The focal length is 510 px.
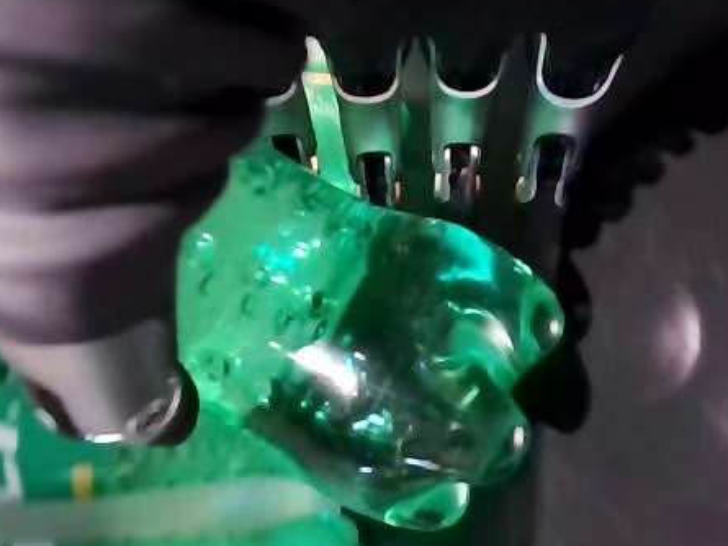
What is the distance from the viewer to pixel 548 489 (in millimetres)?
153

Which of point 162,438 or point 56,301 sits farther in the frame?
point 162,438

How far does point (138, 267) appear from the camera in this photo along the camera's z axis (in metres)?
0.067

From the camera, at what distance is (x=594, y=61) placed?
93mm

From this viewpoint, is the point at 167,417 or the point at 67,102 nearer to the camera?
the point at 67,102

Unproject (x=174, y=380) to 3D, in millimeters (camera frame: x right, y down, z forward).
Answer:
(-32, 18, 87)

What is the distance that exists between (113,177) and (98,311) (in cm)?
2.0

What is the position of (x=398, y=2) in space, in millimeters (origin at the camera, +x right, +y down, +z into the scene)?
(5, -36, 73)

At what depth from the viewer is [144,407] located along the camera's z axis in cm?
8.4

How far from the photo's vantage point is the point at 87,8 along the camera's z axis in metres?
0.045

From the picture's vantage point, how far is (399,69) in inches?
4.62

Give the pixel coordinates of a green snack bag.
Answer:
[362,360]

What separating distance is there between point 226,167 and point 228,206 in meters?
0.060

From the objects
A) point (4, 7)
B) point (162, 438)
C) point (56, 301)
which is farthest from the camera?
point (162, 438)

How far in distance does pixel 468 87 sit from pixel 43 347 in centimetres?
8.7

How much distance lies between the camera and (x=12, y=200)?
56 mm

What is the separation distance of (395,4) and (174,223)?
1.61 inches

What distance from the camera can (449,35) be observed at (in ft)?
0.272
